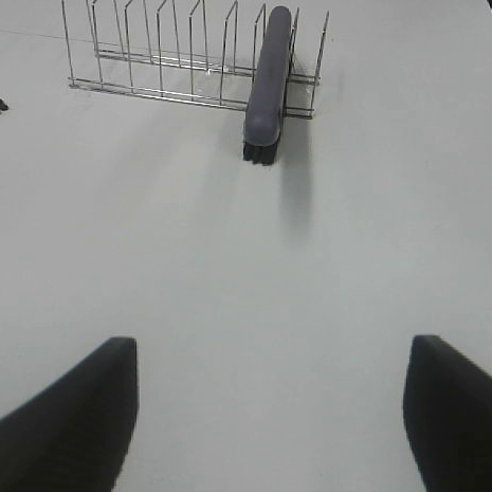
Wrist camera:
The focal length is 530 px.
- Wrist-cam up/down from the tool axis toward the brush: Up
- the brush along-axis offset from fingertips: 0.385 m
